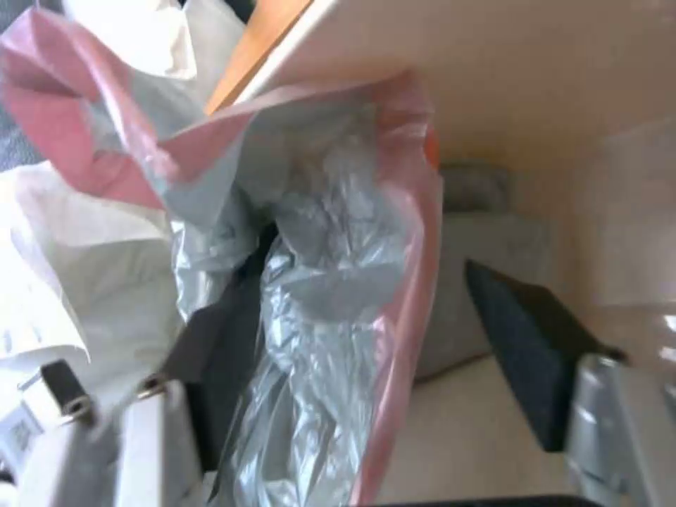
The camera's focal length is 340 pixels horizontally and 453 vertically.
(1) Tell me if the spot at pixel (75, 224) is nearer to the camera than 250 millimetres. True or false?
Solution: False
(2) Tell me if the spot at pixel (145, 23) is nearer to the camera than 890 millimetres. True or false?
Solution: True
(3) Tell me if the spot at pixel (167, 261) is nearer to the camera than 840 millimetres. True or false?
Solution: True
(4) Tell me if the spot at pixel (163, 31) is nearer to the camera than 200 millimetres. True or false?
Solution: False
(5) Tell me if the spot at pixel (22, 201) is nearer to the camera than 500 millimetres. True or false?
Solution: True
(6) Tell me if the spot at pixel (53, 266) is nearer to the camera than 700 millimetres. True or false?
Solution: True
